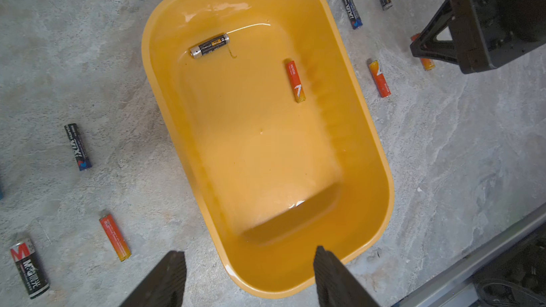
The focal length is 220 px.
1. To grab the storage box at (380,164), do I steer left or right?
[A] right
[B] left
[A]
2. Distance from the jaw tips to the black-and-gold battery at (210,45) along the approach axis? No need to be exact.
7 in.
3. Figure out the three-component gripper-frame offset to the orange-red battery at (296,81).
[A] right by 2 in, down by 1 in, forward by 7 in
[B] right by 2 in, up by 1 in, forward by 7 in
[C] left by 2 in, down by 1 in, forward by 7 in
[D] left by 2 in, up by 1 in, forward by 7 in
[B]
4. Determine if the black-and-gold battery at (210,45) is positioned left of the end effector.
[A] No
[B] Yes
[B]
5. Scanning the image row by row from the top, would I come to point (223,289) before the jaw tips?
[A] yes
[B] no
[B]
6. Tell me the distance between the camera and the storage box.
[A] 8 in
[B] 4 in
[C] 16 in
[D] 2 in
[A]
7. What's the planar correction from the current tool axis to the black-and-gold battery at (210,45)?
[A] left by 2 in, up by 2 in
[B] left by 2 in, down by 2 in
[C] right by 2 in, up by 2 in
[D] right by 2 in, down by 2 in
[A]
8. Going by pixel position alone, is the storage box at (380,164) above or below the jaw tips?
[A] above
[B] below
[A]
